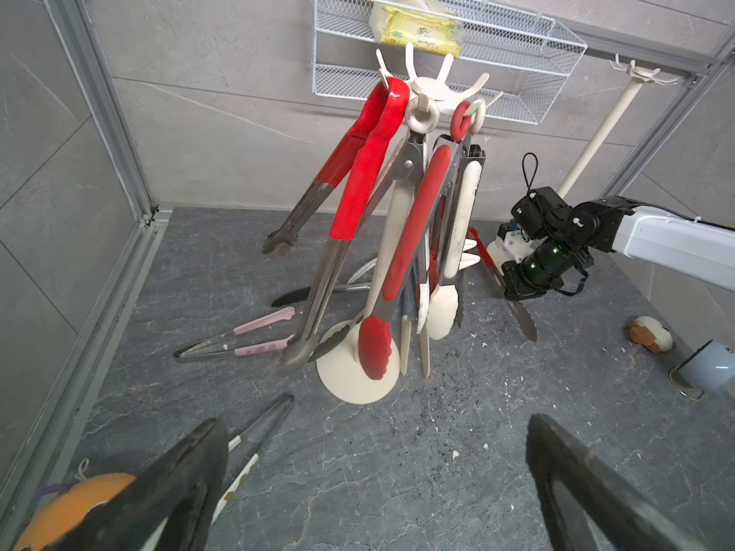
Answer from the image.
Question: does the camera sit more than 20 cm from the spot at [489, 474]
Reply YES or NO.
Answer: YES

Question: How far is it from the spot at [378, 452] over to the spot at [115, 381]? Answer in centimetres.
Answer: Best guess: 37.5 cm.

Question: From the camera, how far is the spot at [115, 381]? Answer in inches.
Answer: It's 17.4 in away.

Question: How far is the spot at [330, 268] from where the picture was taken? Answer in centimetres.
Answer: Approximately 28.1 cm.

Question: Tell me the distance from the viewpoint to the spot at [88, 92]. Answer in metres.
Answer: The spot at [88, 92] sits about 0.513 m away.

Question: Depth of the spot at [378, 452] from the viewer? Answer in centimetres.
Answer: Around 43.5 cm.

